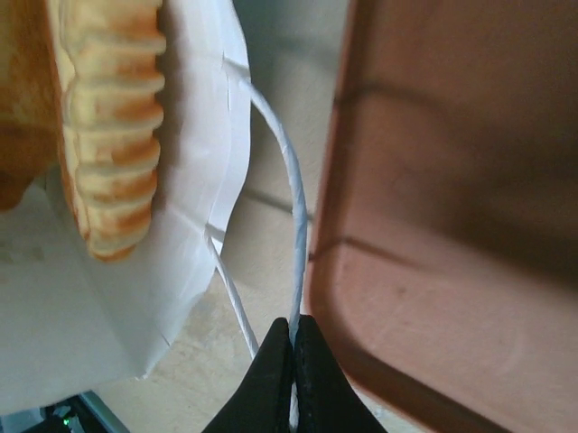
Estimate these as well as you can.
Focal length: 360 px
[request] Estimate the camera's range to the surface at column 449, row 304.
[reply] 12.1 centimeters
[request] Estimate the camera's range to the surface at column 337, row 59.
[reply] 13.6 centimeters
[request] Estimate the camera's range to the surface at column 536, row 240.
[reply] 10.4 centimeters
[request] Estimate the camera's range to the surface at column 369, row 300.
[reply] 14.0 centimeters
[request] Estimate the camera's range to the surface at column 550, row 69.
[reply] 9.6 centimeters
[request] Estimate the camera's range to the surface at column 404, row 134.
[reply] 12.2 centimeters
